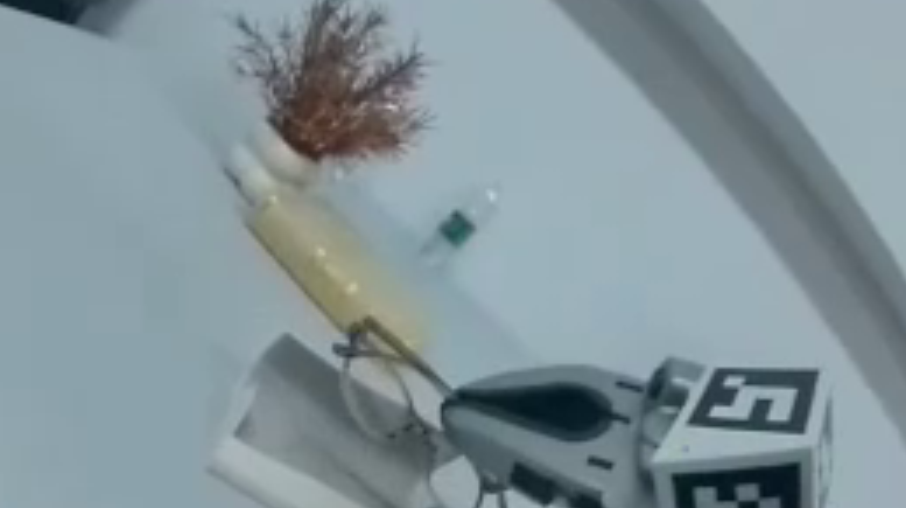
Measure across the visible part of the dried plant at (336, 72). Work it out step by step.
Actual size ~ 18.3 cm
Edges: (301, 15), (388, 155)
Size in the image = sqrt((388 - 301)**2 + (155 - 15)**2) = 165 px
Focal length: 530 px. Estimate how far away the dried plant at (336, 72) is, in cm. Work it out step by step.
Distance = focal length * actual size / size in the image = 530 * 18.3 / 165 = 58.8 cm
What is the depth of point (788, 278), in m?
1.077
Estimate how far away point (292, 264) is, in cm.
52.6
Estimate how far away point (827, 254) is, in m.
1.057
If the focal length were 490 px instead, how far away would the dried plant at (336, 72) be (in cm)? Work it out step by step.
Distance = focal length * actual size / size in the image = 490 * 18.3 / 165 = 54.3 cm
